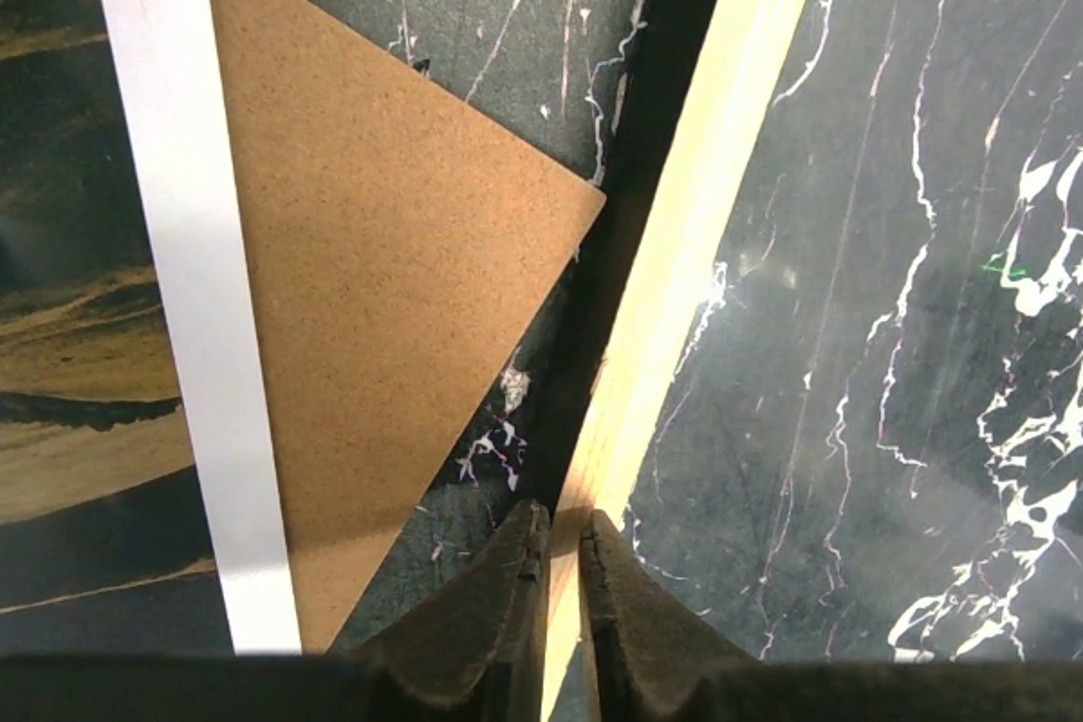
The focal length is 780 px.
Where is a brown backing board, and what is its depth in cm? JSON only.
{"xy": [416, 221], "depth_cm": 12.5}
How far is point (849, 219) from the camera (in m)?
0.16
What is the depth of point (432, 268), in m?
0.13
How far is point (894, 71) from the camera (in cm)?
14.6
